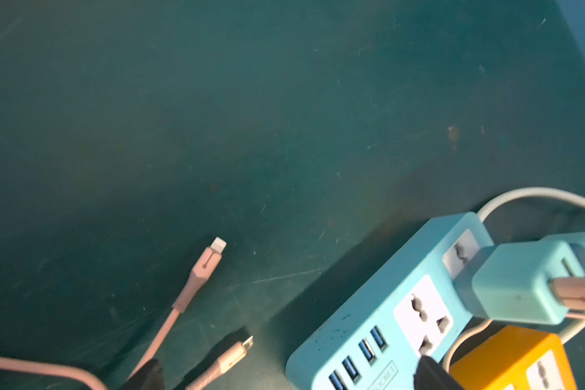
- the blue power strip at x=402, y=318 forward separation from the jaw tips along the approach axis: 5.1 centimeters
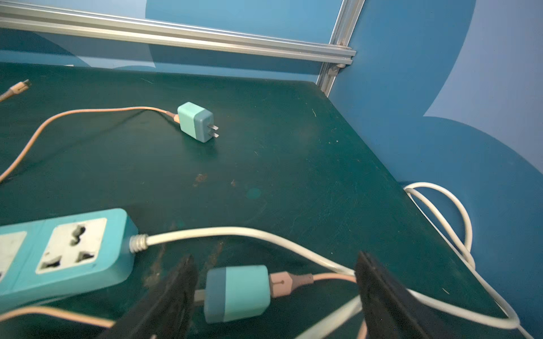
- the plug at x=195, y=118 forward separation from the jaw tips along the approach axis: 20.0 centimeters
